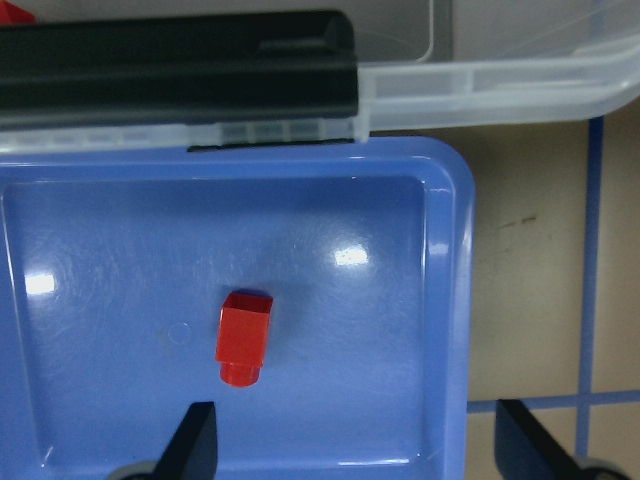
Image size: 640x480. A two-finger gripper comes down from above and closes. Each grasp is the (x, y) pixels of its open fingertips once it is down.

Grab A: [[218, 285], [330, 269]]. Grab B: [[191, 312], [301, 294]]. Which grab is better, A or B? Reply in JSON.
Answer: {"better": "B", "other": "slips"}

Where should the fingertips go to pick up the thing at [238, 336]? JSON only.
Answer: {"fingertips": [[206, 330], [284, 341]]}

